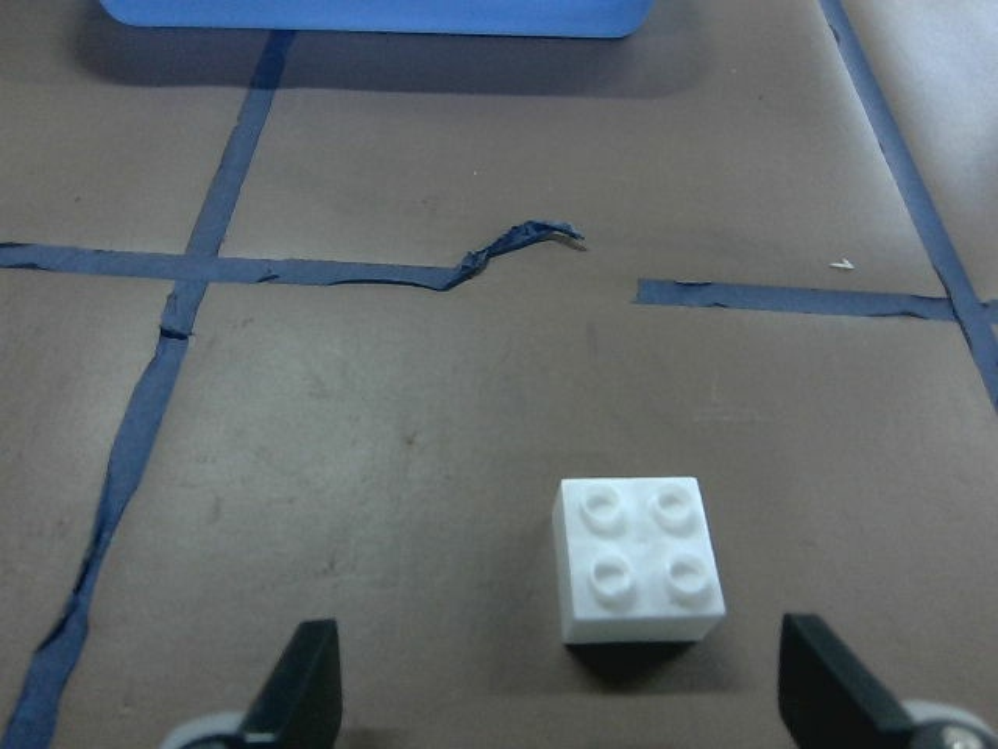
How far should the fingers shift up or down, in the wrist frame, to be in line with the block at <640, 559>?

Up 1.9 cm.

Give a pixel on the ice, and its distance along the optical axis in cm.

This photo doesn't show any ice.

